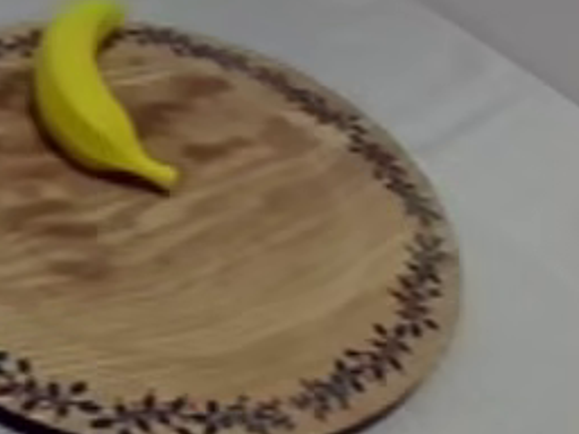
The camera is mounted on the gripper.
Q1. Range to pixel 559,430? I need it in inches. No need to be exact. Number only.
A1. 15

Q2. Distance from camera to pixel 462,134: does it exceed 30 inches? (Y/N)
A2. N

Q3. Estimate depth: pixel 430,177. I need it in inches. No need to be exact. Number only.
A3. 20

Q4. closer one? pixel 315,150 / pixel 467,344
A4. pixel 467,344

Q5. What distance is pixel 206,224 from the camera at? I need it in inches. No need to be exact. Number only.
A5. 16

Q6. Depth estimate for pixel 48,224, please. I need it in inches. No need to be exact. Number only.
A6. 15

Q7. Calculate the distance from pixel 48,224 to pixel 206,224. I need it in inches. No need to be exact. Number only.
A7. 3

